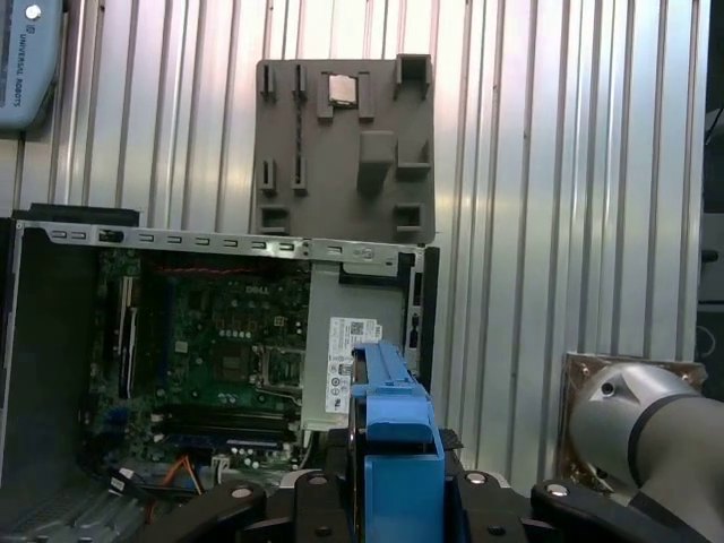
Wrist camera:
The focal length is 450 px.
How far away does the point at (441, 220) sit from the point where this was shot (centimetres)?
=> around 53.1 cm
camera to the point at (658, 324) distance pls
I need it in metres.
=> around 0.532 m
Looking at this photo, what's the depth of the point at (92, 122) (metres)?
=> around 0.529 m
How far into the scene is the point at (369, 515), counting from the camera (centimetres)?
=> around 11.7 cm
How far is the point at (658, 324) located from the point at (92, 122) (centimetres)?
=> around 71.9 cm
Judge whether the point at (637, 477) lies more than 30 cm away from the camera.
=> yes
